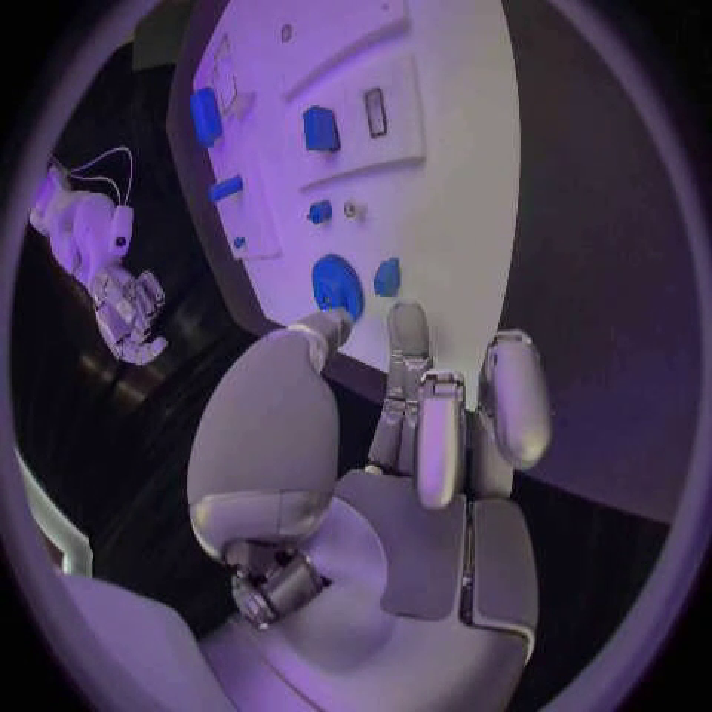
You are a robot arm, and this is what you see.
Distance of point (465,260) from the lens? (in cm)
Approx. 11.5 cm.
What is the true 3D distance from point (407,192) to point (475,340)? (in cm)
Approx. 9.9 cm.
depth from camera for point (331,137)
(in cm)
Approx. 10.5 cm.
Ranking point (407,192) and point (338,297) by distance from the camera, which comes out farther?
Point (338,297).
How much farther into the scene does point (402,257) lie than point (466,257)? (in cm)
Approx. 3.0 cm.
How far is point (475,340) from where the picture was taken? (in cm)
Approx. 13.9 cm.
